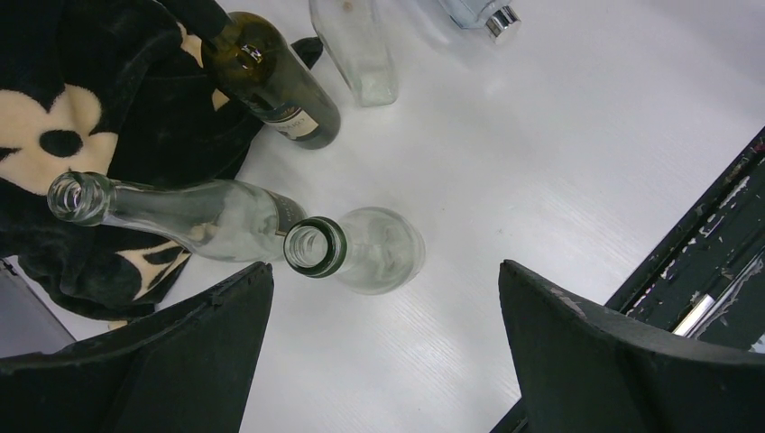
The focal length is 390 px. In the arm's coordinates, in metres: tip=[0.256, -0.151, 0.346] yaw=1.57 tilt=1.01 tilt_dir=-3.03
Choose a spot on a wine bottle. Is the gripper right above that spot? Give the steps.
Wine bottle: at (319, 254)
Going straight down, the gripper lands at: (436, 264)
Offset right in the image ~ -0.039 m
Offset up in the image ~ 0.006 m
Image right, in the arm's axes = (cos(yaw), sin(yaw)) = (cos(1.57), sin(1.57)) = (0.001, 1.000)
Image up, in the arm's axes = (-sin(yaw), cos(yaw)) = (-1.000, 0.001)
Move = offset right * image right + offset up * image up = -0.039 * (0.001, 1.000) + 0.006 * (-1.000, 0.001) = (-0.006, -0.039) m
New position = tip + move = (0.256, -0.151) + (-0.006, -0.039) = (0.250, -0.190) m
Distance to move = sqrt((-0.006)**2 + (-0.039)**2) = 0.039 m
Lined up (within 0.02 m)? 0.039 >= 0.02, so no
